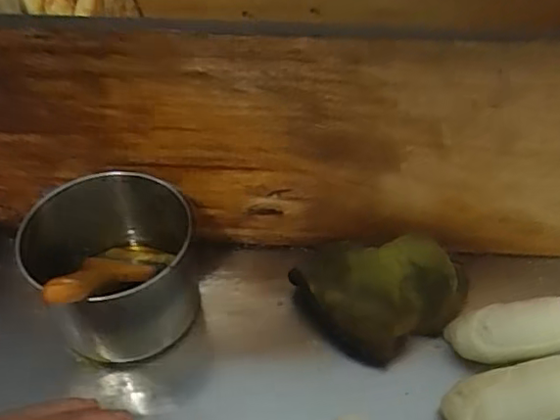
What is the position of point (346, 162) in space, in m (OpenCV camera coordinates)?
(0.058, -0.041, 0.517)

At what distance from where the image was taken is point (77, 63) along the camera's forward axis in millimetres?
454

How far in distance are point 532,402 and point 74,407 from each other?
36.6 centimetres

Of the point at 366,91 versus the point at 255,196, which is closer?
the point at 366,91

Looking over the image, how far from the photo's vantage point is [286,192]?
21.51 inches

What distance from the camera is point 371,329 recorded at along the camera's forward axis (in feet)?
1.69

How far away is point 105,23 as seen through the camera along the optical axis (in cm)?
44.0

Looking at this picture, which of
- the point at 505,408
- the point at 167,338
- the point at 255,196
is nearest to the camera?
the point at 505,408

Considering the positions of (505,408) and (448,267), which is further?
(448,267)

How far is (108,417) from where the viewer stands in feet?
1.49

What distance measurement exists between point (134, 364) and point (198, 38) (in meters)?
0.28

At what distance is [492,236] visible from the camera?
57.3 cm

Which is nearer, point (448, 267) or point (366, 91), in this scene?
point (366, 91)

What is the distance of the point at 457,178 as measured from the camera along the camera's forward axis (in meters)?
0.52

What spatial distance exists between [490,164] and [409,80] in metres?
0.12

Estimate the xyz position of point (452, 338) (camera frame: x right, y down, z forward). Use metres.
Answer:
(0.151, 0.113, 0.507)

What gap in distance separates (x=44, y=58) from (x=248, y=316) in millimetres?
375

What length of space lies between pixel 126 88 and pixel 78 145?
80 mm

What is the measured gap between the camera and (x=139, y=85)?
18.36 inches

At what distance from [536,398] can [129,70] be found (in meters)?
0.41

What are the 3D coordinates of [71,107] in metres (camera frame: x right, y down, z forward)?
(-0.174, -0.085, 0.484)

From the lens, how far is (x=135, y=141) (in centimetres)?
50.8

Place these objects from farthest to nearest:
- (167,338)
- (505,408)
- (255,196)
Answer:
(255,196)
(167,338)
(505,408)
